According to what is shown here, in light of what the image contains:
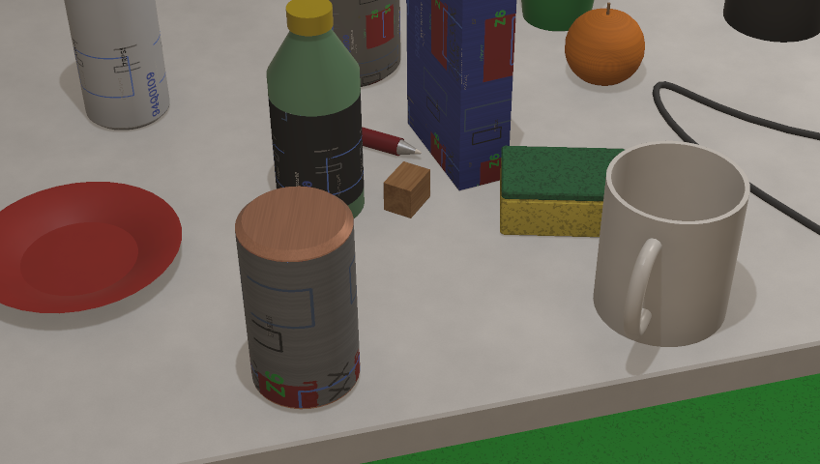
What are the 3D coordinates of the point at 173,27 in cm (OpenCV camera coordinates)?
(-20.8, -18.0, 112.5)

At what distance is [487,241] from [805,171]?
0.253m

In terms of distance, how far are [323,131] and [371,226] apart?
87 millimetres

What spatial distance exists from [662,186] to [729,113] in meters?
0.209

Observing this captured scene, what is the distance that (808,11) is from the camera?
1082 mm

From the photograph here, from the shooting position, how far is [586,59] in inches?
39.82

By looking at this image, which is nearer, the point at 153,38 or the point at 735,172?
the point at 735,172

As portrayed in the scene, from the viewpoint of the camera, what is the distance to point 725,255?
769 mm

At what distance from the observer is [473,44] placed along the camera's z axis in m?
0.860

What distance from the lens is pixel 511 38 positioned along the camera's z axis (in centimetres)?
86.9

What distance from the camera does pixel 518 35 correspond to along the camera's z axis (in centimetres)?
111.0

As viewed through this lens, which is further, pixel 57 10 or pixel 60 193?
pixel 57 10

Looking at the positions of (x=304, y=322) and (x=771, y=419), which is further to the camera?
(x=771, y=419)

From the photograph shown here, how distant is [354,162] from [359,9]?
17.0cm

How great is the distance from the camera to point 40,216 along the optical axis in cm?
89.5

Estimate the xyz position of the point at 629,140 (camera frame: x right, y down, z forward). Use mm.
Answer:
(168, -70, 982)

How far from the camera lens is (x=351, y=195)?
35.16 inches
